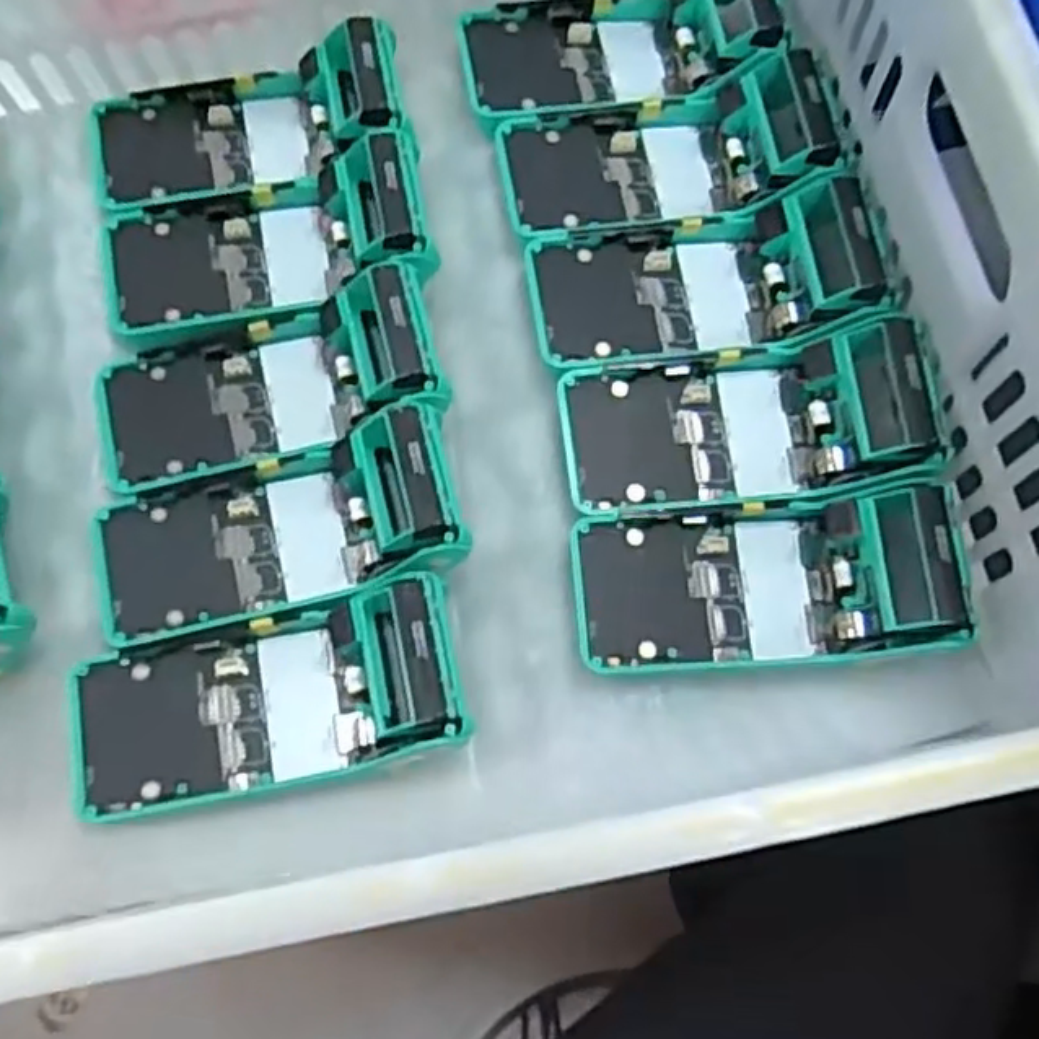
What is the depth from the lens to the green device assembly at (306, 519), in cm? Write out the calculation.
Opposite edges: (101, 583), (448, 470)
Physical size across the view: about 16.7 cm
Size in the image = sqrt((448 - 101)^2 + (583 - 470)^2) = 365 px
Focal length: about 980 px
Distance = focal length * physical size / size in the image = 980 * 16.7 / 365 = 44.8 cm
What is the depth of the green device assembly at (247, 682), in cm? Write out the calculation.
Opposite edges: (74, 762), (454, 657)
Physical size across the view: about 17.3 cm
Size in the image = sqrt((454 - 74)^2 + (762 - 657)^2) = 394 px
Distance = focal length * physical size / size in the image = 980 * 17.3 / 394 = 43.0 cm
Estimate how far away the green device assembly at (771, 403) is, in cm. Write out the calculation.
Opposite edges: (565, 457), (931, 388)
Physical size across the view: about 17.3 cm
Size in the image = sqrt((931 - 565)^2 + (457 - 388)^2) = 372 px
Distance = focal length * physical size / size in the image = 980 * 17.3 / 372 = 45.6 cm
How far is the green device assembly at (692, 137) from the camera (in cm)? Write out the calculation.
Opposite edges: (507, 198), (832, 111)
Physical size across the view: about 17.1 cm
Size in the image = sqrt((832 - 507)^2 + (198 - 111)^2) = 336 px
Distance = focal length * physical size / size in the image = 980 * 17.1 / 336 = 49.9 cm
